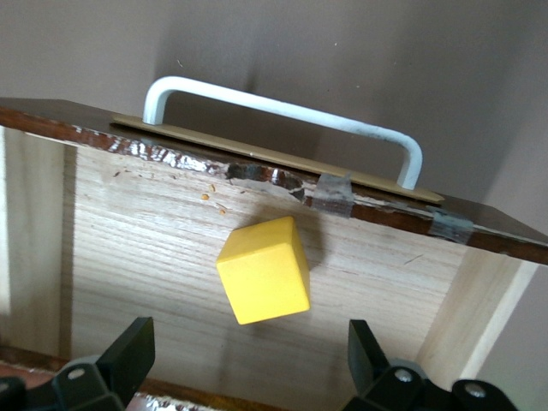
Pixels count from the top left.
1. Which side of the handle, right or left in the camera view, faces away from the block at pixel (261, 261)?
left
2. Would a gripper moving from the handle to the block at pixel (261, 261) need to go leftward in the frame?
no
